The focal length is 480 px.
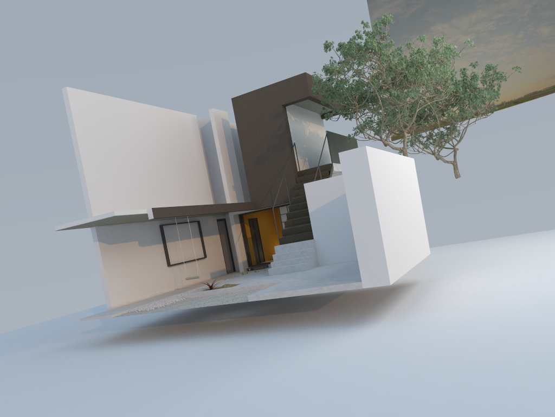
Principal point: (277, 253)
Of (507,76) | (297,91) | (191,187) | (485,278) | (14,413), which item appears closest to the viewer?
(14,413)

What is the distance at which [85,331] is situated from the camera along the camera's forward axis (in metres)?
14.4

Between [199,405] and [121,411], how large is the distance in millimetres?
1113

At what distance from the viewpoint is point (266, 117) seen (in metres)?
15.4

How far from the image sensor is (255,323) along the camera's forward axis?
10.4 m

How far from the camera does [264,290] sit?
9757 mm

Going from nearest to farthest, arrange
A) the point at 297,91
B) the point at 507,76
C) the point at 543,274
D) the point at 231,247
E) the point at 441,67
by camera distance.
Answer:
the point at 543,274 < the point at 441,67 < the point at 297,91 < the point at 231,247 < the point at 507,76

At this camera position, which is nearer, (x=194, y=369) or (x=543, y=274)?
(x=194, y=369)

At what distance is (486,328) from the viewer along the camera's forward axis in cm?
673

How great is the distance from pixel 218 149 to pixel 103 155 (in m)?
4.69

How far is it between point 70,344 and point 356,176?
8792 mm

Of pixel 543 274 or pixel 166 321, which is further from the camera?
pixel 166 321

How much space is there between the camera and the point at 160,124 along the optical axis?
50.1 ft

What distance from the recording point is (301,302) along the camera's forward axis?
1219 cm

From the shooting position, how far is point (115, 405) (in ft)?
21.0

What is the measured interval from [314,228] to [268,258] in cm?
595

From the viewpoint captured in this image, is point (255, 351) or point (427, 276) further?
point (427, 276)

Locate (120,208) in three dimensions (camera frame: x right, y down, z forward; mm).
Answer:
(-4351, -1243, 13224)

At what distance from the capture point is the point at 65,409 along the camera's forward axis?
6672mm

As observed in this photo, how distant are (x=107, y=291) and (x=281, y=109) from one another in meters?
7.65

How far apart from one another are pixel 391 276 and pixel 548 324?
2.53 meters

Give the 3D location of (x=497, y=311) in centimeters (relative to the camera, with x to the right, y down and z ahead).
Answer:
(347, 91, 754)

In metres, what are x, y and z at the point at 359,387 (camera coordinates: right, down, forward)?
(0.91, 1.49, 5.34)
